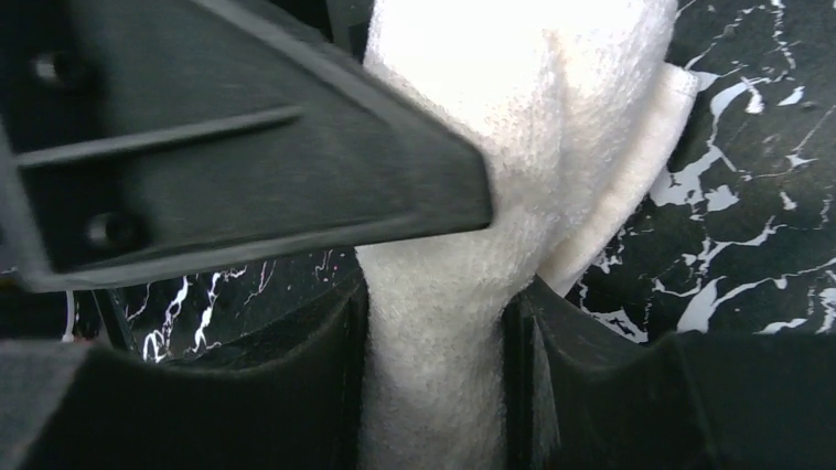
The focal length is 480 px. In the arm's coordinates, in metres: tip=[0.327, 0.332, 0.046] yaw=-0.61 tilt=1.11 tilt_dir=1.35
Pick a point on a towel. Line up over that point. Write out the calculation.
Towel: at (521, 25)
Going straight down, the gripper lands at: (441, 265)
Offset right in the picture ~ 0.052 m
Offset up in the picture ~ 0.046 m
Picture right, in the arm's axes = (cos(yaw), sin(yaw)) = (cos(-0.61), sin(-0.61)) = (0.820, -0.573)
Picture up, in the arm's axes = (-sin(yaw), cos(yaw)) = (0.573, 0.820)
Move = offset right * picture right + offset up * picture up = 0.052 * (0.820, -0.573) + 0.046 * (0.573, 0.820) = (0.069, 0.008) m
Goal = tip + move = (0.327, 0.332) + (0.069, 0.008) = (0.396, 0.340) m
Distance to move = sqrt(0.069**2 + 0.008**2) = 0.069 m
Lined up already (within 0.02 m)? 0.069 >= 0.02, so no
